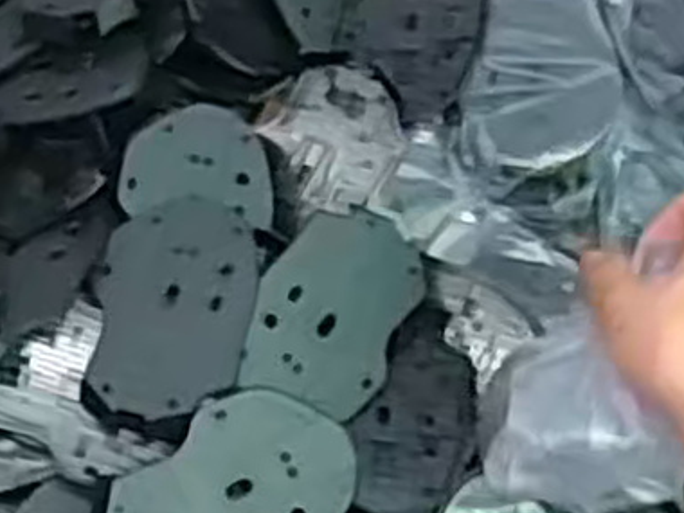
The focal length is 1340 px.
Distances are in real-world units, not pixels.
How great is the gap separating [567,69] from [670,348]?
206 mm

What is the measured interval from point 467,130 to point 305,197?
8.8cm

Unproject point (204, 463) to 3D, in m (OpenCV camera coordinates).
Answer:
(-0.059, 0.089, 0.573)

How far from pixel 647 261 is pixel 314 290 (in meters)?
0.146

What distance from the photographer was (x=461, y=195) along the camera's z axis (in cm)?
67.4

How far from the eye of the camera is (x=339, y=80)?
68.9cm

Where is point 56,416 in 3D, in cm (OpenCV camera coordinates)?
(-12.8, 7.2, 59.0)

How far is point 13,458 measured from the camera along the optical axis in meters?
0.589

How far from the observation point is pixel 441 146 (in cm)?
68.3

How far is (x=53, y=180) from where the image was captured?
63.5 centimetres

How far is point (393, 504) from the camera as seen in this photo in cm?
59.4

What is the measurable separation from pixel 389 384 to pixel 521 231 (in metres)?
0.096

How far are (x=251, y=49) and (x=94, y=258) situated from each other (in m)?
0.137

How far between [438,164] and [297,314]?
0.119m

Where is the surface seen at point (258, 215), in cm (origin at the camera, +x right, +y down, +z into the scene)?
(-4.1, -2.0, 65.2)

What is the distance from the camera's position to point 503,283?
0.670 meters

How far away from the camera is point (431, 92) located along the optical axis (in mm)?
689

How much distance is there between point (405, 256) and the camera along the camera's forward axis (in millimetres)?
650
